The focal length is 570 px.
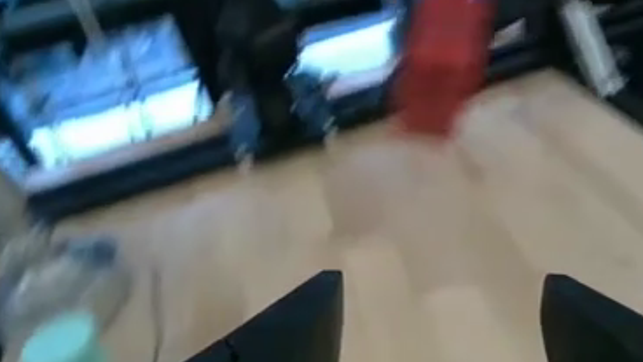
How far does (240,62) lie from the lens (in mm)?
642

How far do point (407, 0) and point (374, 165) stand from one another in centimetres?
37.0

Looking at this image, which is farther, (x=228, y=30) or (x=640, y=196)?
(x=228, y=30)

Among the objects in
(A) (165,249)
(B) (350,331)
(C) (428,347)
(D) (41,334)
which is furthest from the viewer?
(A) (165,249)

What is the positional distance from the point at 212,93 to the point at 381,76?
1.465 ft

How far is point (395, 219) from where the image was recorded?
21.14 inches

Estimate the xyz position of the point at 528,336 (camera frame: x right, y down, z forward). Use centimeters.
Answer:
(14.7, 11.0, 38.3)

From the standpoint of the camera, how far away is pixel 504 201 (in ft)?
1.69

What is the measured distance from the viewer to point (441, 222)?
0.51m

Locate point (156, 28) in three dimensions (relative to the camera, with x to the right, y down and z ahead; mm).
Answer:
(-288, -268, 1048)

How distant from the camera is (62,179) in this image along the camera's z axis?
0.76 metres

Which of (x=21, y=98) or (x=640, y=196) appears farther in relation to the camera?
(x=21, y=98)

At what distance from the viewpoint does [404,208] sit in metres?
0.55

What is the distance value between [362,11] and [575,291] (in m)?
0.98

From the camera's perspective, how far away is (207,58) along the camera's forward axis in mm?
1087

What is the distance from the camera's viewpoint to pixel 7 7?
3.584ft

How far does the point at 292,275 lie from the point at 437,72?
0.31 metres

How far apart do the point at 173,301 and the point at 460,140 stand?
34.2 centimetres

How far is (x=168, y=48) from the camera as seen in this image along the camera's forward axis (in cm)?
107.8

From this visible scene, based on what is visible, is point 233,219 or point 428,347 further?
point 233,219

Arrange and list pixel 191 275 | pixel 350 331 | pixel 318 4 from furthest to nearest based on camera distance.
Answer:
pixel 318 4, pixel 191 275, pixel 350 331

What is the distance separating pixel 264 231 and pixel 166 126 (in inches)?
13.16

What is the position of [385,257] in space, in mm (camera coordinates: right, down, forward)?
(57, 68, 495)
